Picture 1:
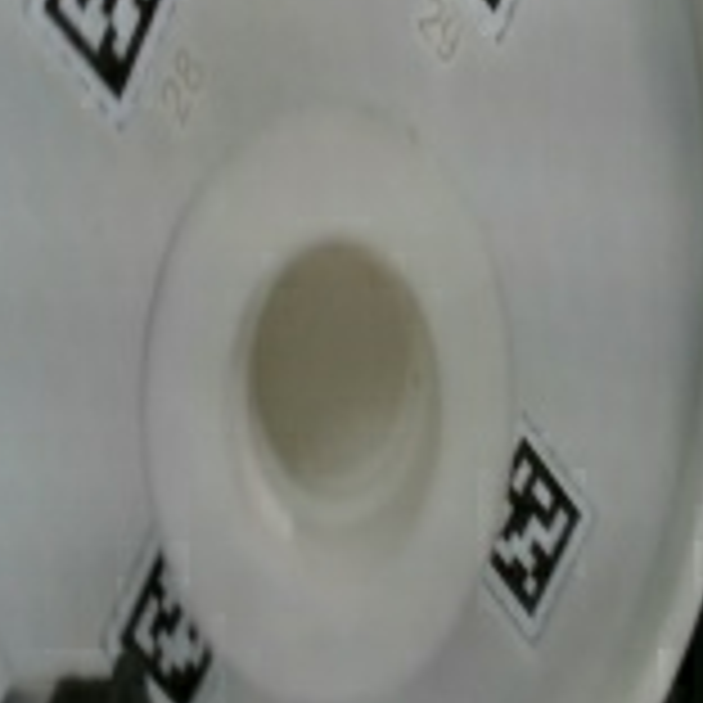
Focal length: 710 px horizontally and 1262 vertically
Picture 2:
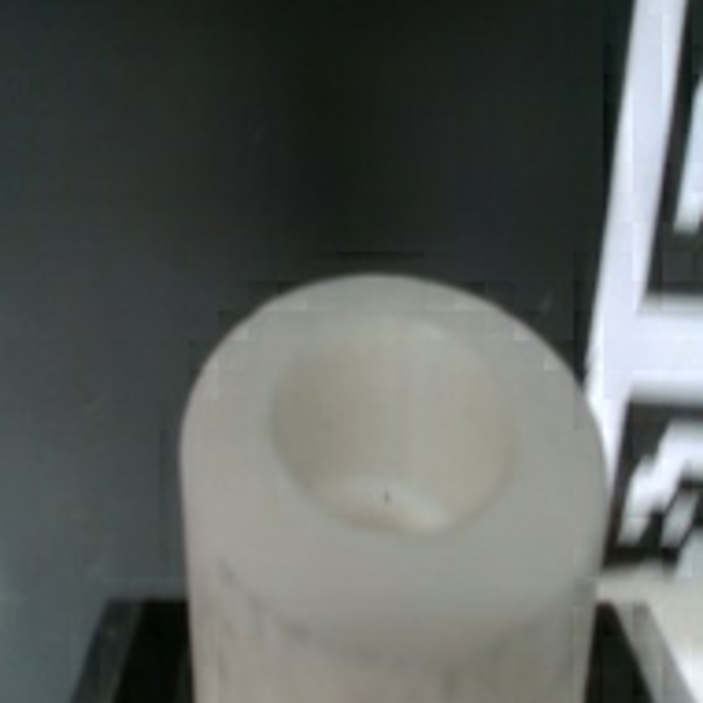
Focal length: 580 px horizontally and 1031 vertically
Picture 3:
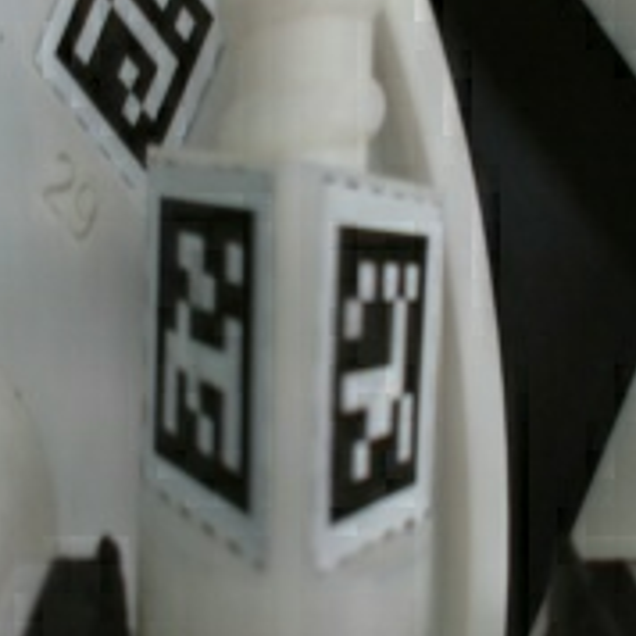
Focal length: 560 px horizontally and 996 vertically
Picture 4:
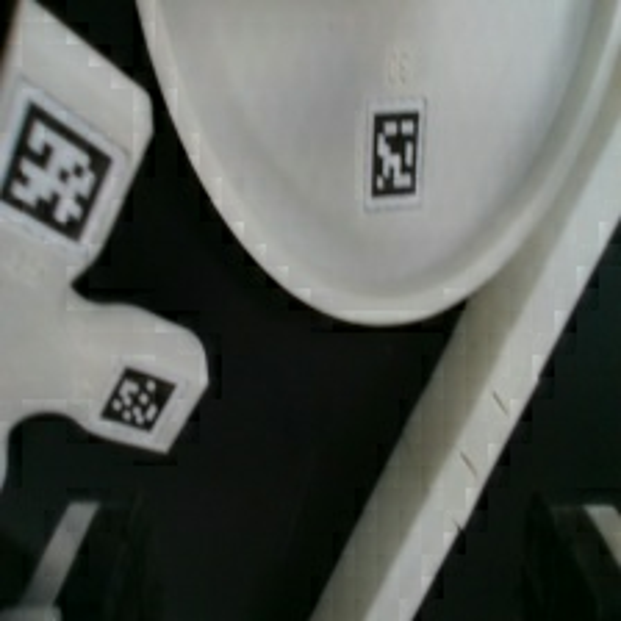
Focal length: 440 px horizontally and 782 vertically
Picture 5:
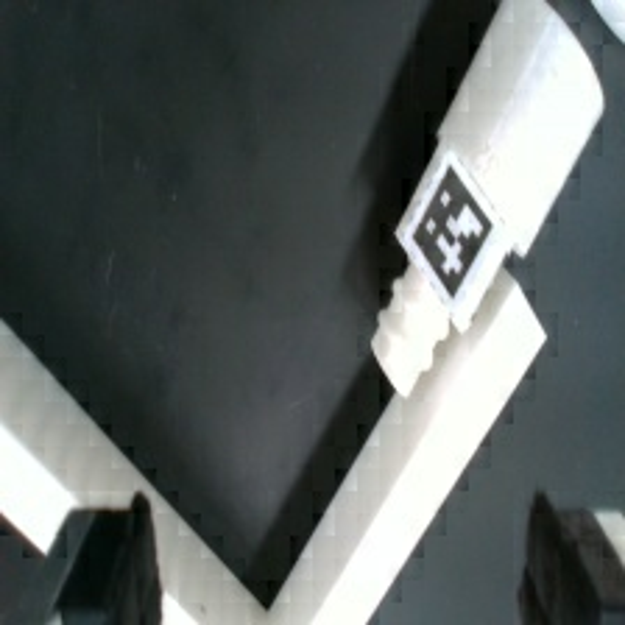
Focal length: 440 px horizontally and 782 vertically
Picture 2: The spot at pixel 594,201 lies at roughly 14.5 cm from the camera.
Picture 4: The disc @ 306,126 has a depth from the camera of 17.5 cm.
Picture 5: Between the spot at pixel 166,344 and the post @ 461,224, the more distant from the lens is the spot at pixel 166,344.
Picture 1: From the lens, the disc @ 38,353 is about 17.5 cm away.
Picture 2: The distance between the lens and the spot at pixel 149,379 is 15.1 cm.
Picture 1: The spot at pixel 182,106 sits 17.0 cm from the camera.
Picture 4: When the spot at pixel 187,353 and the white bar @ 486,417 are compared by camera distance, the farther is the white bar @ 486,417.
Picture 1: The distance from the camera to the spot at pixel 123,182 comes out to 17.1 cm.
